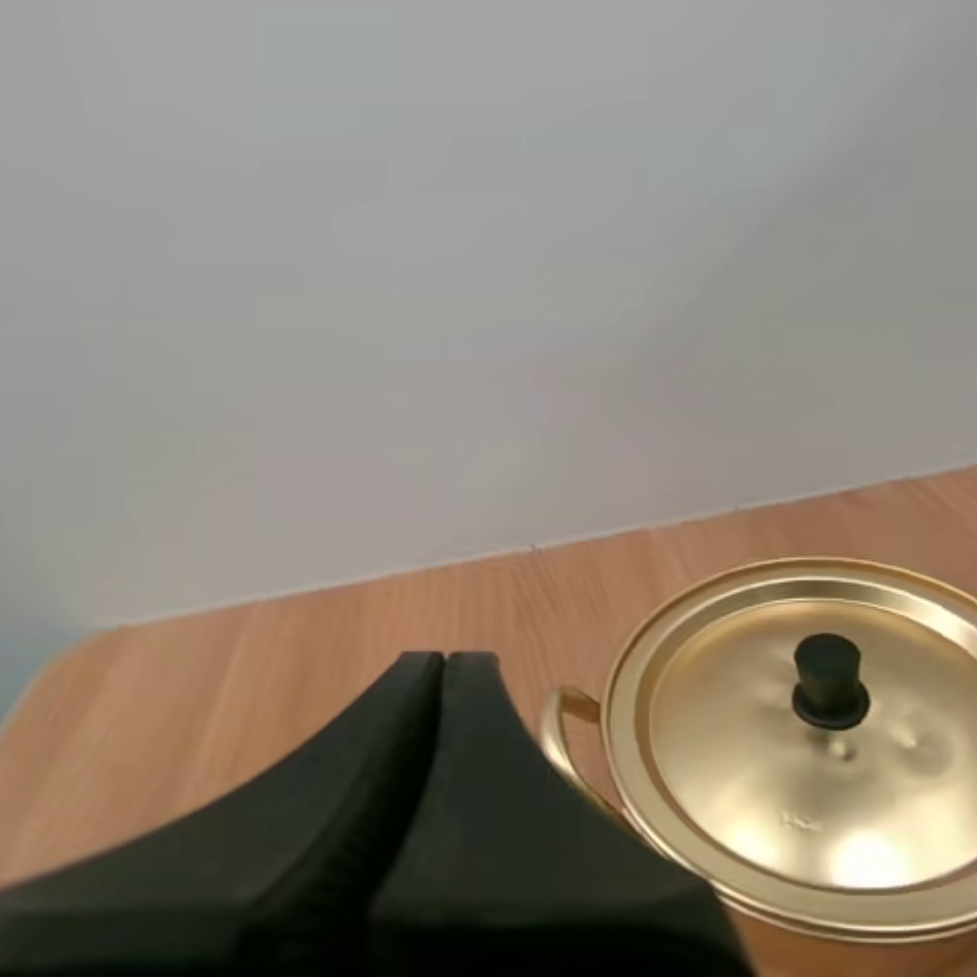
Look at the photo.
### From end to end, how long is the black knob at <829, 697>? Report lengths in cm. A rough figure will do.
3 cm

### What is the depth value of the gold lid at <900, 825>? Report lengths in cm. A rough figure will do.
25 cm

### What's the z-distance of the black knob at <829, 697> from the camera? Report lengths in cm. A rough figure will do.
28 cm

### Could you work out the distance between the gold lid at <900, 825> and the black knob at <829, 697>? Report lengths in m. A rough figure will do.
0.05 m

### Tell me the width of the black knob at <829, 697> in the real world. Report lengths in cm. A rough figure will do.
2 cm

